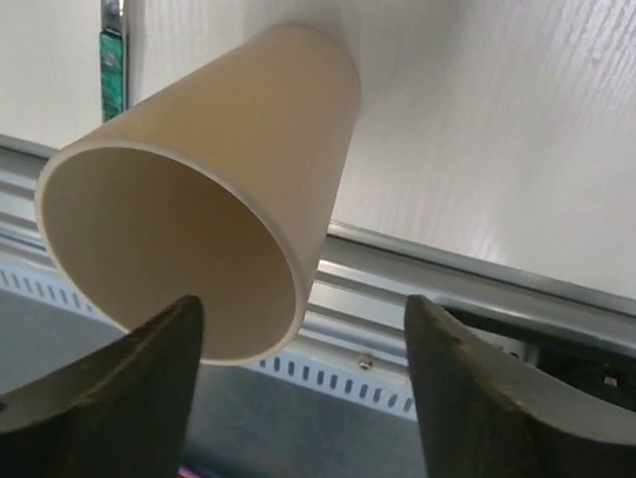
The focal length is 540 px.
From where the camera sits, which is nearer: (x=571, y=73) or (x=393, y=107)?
(x=571, y=73)

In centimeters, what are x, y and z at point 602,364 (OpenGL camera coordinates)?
(15.4, -6.8, -29.4)

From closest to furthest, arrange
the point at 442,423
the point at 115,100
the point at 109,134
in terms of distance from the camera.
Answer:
the point at 442,423
the point at 109,134
the point at 115,100

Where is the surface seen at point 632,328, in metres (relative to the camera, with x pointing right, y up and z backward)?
(0.166, -0.047, -0.284)

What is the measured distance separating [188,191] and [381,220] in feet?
0.375

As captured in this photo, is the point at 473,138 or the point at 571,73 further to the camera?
the point at 473,138

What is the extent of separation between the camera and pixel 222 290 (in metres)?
0.199

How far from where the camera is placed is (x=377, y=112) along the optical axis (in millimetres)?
249

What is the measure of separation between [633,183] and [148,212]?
0.669ft

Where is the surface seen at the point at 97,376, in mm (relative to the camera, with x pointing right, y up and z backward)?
(-36, -22, -87)

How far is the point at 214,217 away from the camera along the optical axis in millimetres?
217

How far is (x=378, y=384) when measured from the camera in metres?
0.373

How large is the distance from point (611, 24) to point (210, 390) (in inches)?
14.85

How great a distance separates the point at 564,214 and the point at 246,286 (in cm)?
15.6

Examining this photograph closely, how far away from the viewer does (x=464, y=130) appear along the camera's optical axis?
242 mm

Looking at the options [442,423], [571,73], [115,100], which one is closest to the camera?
[442,423]

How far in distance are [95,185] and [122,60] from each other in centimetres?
11.6

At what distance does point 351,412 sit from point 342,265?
14.6 centimetres

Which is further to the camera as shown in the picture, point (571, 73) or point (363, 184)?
point (363, 184)

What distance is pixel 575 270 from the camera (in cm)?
27.3

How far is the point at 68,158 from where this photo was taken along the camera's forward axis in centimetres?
14.3

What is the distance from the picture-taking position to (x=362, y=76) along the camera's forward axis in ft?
0.785

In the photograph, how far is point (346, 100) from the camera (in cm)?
21.7
